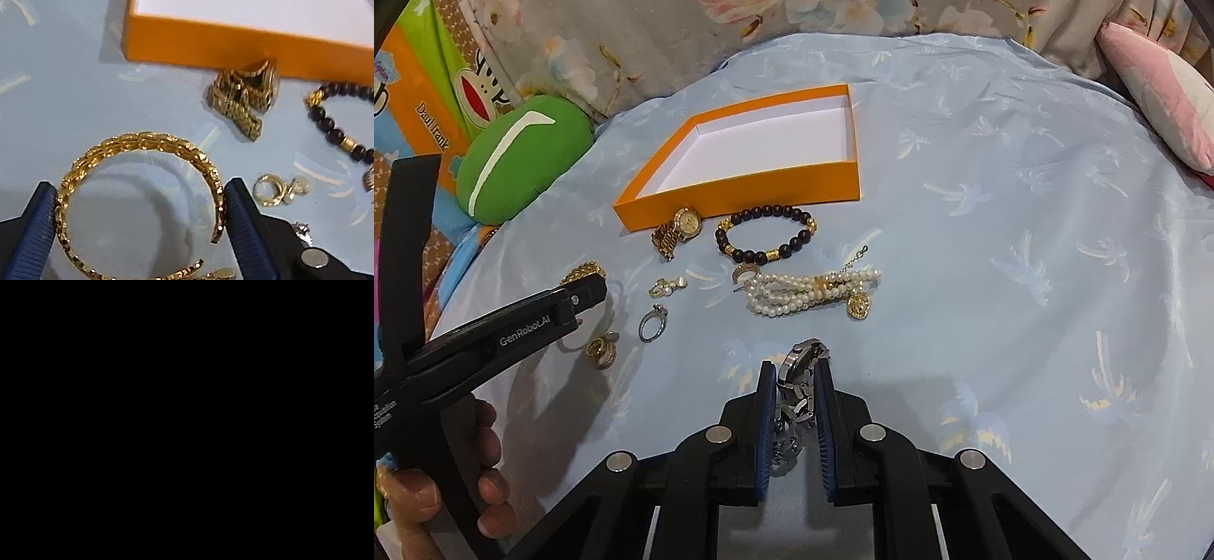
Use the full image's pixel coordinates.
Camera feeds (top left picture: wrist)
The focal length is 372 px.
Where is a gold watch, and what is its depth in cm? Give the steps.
Pixel: (243, 90)
Edge pixels: (212, 82), (271, 106)
Apparent size = sqrt((271 - 212)^2 + (106 - 82)^2) = 64 px
Real size: about 3.2 cm
Depth = focal length * real size / apparent size = 372 * 3.2 / 64 = 18.6 cm
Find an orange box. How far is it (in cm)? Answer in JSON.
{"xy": [282, 54], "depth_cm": 18.9}
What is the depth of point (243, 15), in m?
0.236
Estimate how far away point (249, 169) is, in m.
0.162
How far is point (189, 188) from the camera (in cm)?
15.4
